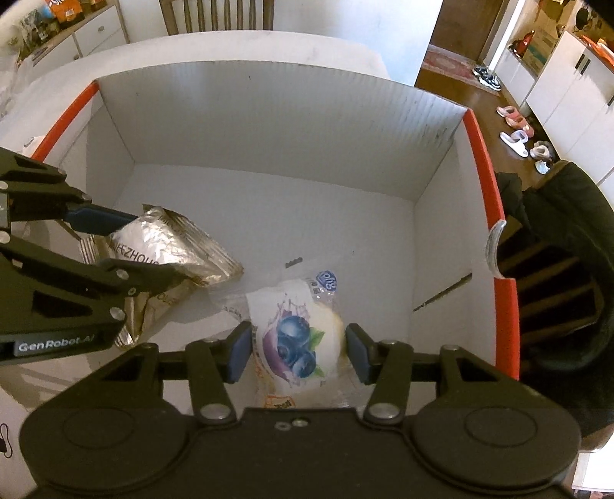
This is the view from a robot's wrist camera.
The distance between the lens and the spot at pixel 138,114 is 18.0 cm.
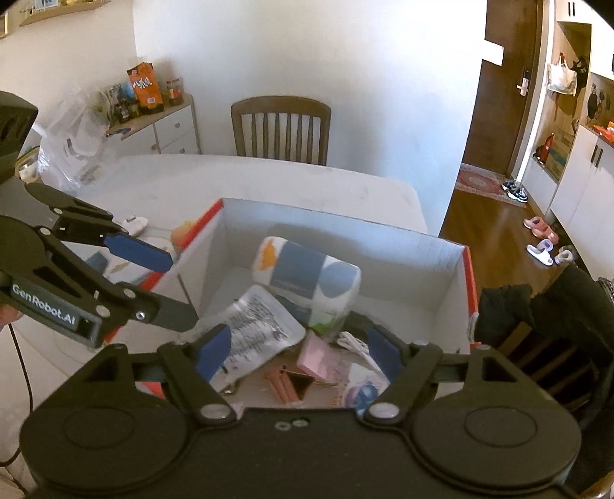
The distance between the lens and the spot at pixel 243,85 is 108.4 cm.
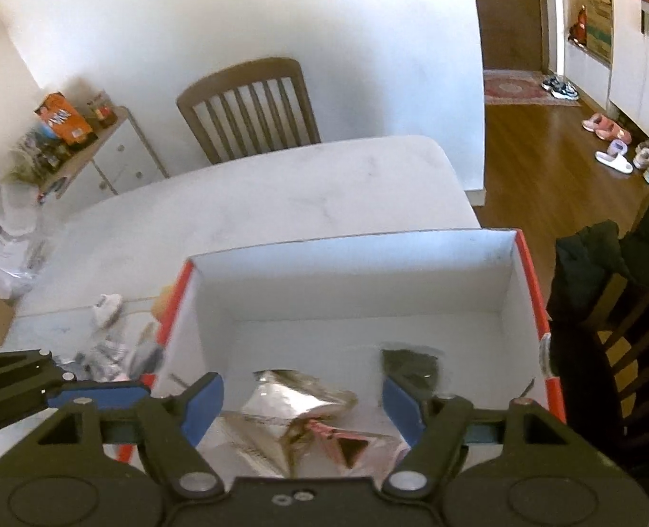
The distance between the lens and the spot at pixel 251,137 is 123.3 cm.
